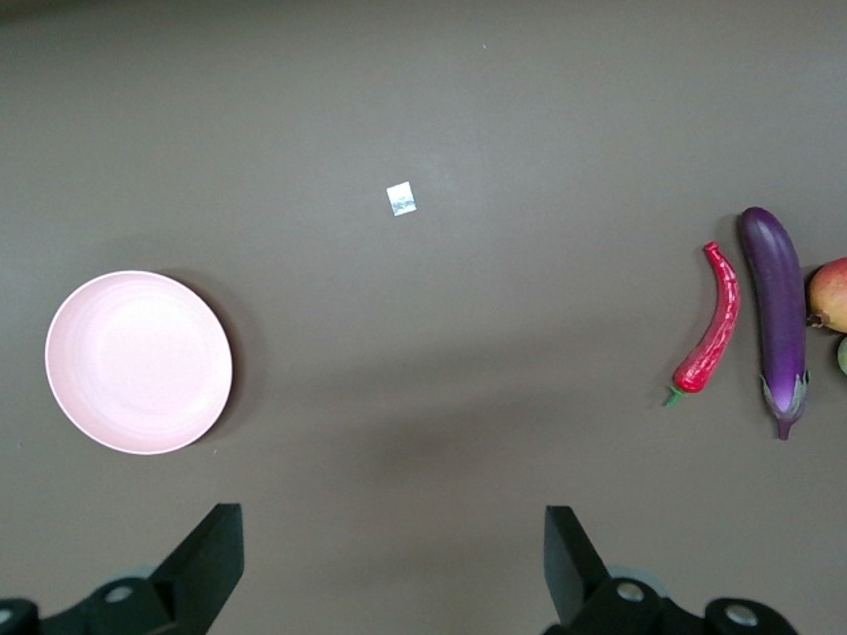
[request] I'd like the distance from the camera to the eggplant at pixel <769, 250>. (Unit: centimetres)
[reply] 50.6 cm.
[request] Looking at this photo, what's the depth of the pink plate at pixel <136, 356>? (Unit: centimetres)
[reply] 55.6 cm.
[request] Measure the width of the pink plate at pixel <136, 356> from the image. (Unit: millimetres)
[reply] 200 mm.
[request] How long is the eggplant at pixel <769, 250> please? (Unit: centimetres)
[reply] 22.1 cm.
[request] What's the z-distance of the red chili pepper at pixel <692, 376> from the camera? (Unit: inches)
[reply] 21.0 in.
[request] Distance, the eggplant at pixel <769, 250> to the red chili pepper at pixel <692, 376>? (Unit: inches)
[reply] 5.7 in.
